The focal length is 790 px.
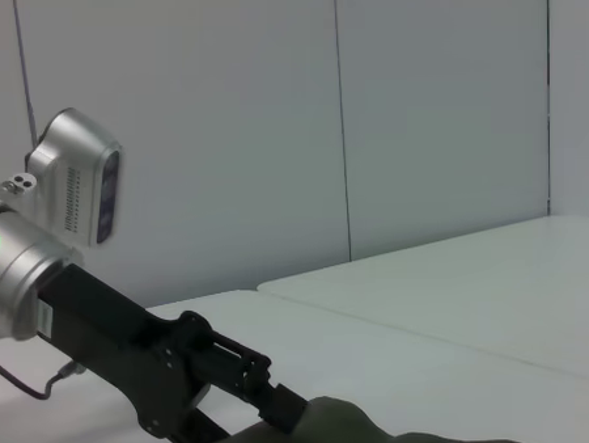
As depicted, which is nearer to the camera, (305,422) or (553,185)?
(305,422)

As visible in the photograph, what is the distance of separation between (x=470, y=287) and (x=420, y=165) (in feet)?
1.00

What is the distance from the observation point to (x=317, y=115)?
3.373ft

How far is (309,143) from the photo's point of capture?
3.365 ft

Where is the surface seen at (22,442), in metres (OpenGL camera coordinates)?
(-0.181, -0.148, -0.541)

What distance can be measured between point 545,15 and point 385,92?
316 millimetres

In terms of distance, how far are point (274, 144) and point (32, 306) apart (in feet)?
1.83

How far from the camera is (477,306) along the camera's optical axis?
0.78 meters

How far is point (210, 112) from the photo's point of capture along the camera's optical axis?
95.4 cm

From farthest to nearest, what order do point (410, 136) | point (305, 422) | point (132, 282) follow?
point (410, 136), point (132, 282), point (305, 422)

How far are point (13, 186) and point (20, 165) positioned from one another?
0.31m

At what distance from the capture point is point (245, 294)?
0.91 meters

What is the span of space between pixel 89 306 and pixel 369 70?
0.68 m

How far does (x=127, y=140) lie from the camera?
35.74 inches

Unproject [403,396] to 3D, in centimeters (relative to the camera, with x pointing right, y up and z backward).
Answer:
(7.7, -12.4, -55.6)

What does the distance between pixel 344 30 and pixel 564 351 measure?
0.56 m

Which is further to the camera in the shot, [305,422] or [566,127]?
[566,127]

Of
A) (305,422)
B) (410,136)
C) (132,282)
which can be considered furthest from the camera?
(410,136)

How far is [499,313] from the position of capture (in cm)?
74.7

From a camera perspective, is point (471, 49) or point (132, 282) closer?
point (132, 282)

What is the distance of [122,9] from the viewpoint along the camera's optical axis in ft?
2.92

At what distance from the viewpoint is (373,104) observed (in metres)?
1.07

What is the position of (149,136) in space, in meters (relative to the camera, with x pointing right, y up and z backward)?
(-0.165, 0.096, -0.920)
